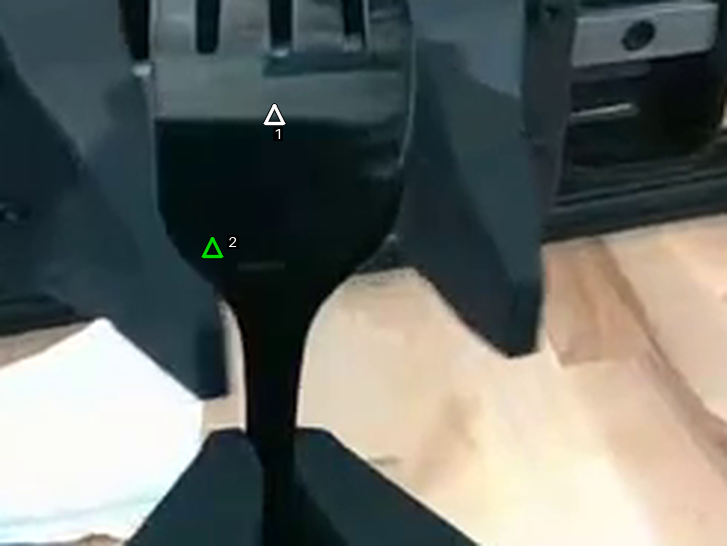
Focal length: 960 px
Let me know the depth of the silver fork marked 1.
Around 3.8 inches
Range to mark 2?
Around 4.0 inches
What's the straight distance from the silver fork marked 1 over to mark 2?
Around 0.6 inches
